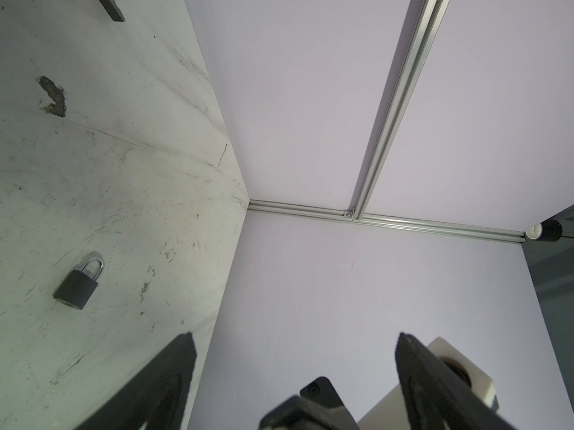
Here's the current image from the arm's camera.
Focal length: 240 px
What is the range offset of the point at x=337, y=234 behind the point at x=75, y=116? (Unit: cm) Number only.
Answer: 59.7
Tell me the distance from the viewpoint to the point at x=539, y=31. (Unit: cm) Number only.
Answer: 34.3
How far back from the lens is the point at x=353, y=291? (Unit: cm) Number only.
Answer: 75.7
